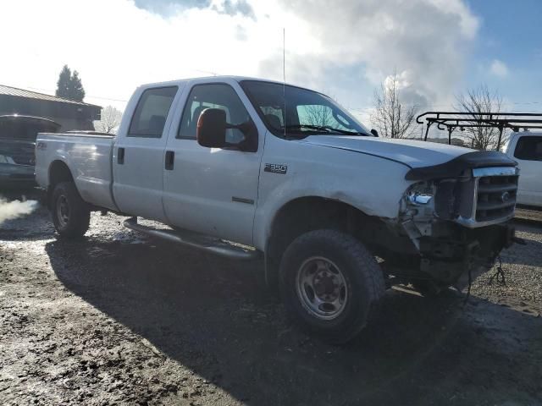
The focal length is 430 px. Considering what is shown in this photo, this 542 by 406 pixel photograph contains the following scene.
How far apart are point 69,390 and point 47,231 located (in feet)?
16.1

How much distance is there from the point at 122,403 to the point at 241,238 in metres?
1.77

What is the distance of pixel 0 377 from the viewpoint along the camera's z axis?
261 centimetres

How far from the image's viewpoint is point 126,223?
5383 millimetres

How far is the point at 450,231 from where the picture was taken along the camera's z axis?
2908 mm

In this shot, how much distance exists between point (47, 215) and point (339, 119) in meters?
6.25

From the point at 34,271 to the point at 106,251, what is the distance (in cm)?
107

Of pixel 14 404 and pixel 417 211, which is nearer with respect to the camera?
pixel 14 404

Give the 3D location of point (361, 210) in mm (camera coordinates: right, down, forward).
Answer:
(625, 50, 3000)

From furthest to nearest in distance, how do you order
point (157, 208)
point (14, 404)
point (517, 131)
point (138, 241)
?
point (517, 131) → point (138, 241) → point (157, 208) → point (14, 404)

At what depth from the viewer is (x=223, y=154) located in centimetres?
389

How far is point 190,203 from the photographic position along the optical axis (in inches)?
166

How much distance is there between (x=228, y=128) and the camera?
3.88 m

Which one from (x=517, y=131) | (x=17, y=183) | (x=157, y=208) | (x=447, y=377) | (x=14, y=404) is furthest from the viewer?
(x=517, y=131)

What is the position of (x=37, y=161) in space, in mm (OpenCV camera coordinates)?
(-3607, -648, 6691)

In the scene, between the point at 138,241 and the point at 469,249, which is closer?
the point at 469,249

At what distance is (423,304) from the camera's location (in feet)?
13.6

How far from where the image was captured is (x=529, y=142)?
31.9 ft

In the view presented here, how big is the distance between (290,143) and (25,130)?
27.0ft

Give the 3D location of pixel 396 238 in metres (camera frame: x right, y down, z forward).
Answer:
(0.92, 0.26, 3.16)

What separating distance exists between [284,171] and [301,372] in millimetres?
1490

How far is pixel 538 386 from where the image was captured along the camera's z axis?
275 centimetres

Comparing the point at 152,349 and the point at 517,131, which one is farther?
the point at 517,131
